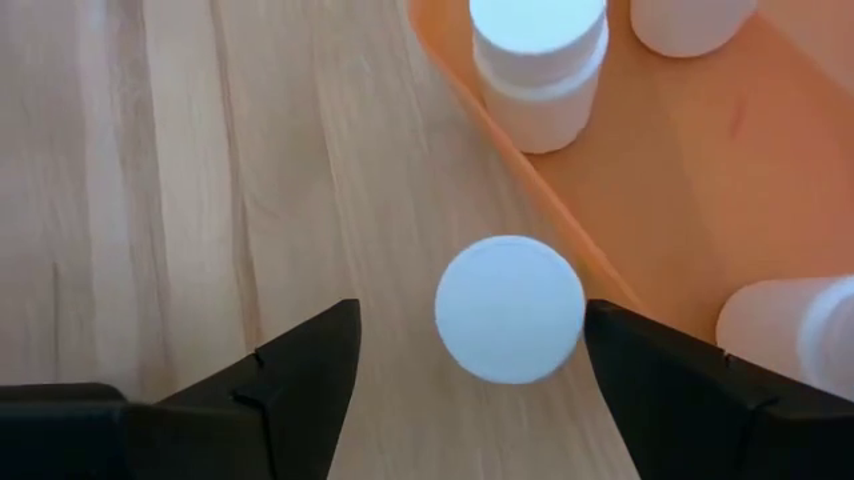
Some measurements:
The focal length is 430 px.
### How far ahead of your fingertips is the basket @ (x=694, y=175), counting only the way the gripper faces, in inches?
2.5in along the approach axis.

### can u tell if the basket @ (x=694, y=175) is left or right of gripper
Looks like right.

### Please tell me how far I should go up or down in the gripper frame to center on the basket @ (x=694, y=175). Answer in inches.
Move the gripper 0.9in up.

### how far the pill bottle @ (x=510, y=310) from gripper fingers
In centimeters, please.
approx 1.5cm

